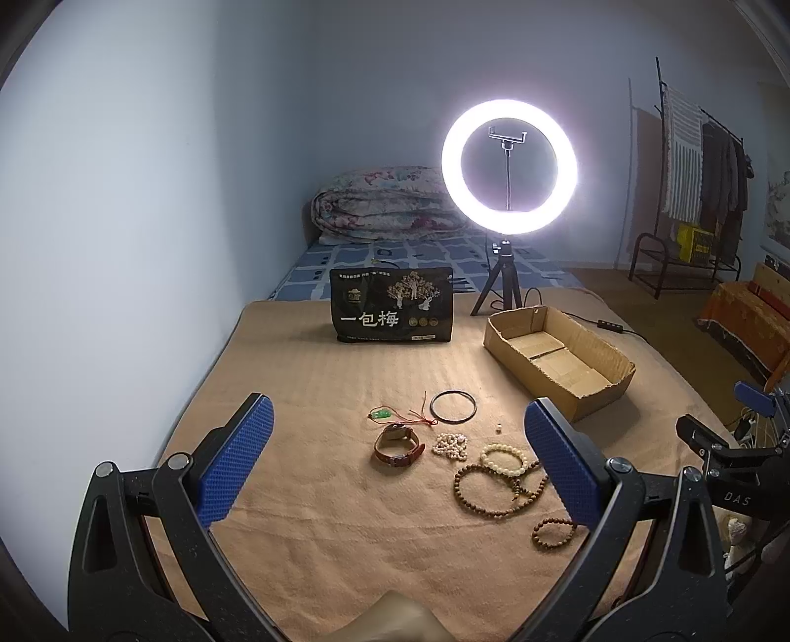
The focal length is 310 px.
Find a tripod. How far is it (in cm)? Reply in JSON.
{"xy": [511, 291], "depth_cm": 58.1}
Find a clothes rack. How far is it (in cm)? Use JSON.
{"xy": [654, 286], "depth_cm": 151.3}
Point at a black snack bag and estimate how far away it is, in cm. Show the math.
Position in the image: (376, 304)
Edge pixels: (331, 304), (452, 304)
Size in the image = 452 − 331 = 121 px
Physical size ≈ 23.1 cm
Depth = focal length × physical size / size in the image = 310 × 23.1 / 121 = 59.2 cm
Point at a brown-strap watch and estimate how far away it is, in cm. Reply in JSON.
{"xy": [393, 431], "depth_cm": 37.7}
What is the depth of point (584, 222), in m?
1.768
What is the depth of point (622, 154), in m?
1.501
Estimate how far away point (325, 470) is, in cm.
33.7
